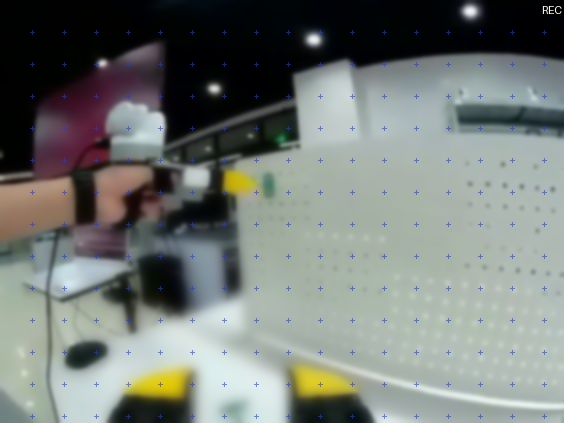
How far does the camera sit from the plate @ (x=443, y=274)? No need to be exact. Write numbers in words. Thirty-two centimetres.
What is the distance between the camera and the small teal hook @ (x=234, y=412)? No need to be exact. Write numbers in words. Thirty centimetres.
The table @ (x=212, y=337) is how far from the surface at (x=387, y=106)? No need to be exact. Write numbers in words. Two hundred eighty-six centimetres.
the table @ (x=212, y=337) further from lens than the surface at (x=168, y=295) No.
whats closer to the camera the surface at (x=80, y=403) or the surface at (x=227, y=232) The surface at (x=80, y=403).
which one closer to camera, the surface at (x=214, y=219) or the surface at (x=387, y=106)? The surface at (x=387, y=106).
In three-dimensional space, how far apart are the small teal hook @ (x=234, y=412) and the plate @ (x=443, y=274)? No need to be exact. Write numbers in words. Thirty-four centimetres.
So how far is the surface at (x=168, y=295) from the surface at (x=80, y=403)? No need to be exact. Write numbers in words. Two hundred thirty-seven centimetres.
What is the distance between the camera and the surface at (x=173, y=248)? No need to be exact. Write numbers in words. Two hundred sixty-four centimetres.
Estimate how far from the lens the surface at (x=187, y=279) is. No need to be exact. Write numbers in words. Two hundred fifty-three centimetres.
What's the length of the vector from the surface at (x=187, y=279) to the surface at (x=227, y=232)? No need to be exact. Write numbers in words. Sixty-five centimetres.
